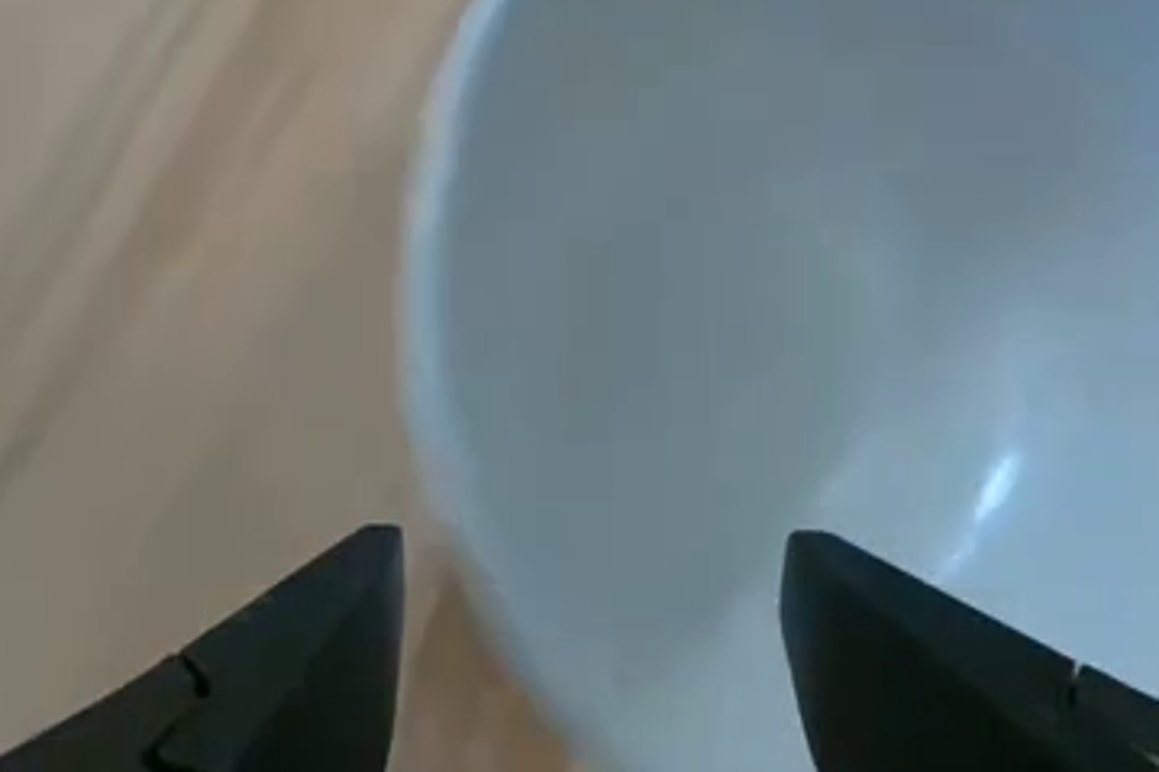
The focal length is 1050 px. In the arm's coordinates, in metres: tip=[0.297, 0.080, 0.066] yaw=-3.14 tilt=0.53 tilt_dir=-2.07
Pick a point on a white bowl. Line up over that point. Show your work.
White bowl: at (902, 266)
Where the gripper would land: (455, 554)
Error right in the picture ≈ 0.092 m
Error up in the picture ≈ 0.057 m
Picture right, in the arm's axes = (cos(yaw), sin(yaw)) = (cos(-3.14), sin(-3.14)) = (-1.000, -0.002)
Picture up, in the arm's axes = (-sin(yaw), cos(yaw)) = (0.002, -1.000)
Move = error right × picture right + error up × picture up = 0.092 × (-1.000, -0.002) + 0.057 × (0.002, -1.000) = (-0.092, -0.057) m
Target = tip + move = (0.297, 0.080) + (-0.092, -0.057) = (0.205, 0.023) m
Distance to move = √((-0.092)² + (-0.057)²) = 0.108 m
Lined up before moving (within 0.02 m)? 0.108 ≥ 0.02, so no
